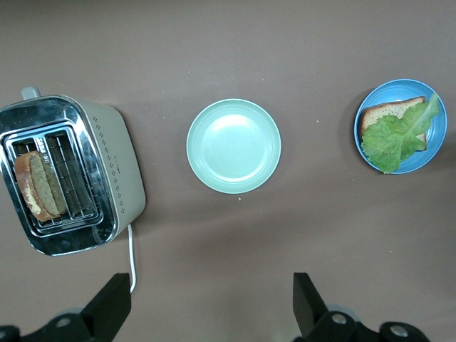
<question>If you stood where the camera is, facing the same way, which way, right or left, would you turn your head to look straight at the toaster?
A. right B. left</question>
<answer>B</answer>
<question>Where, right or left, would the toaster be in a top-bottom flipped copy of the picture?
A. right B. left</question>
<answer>B</answer>
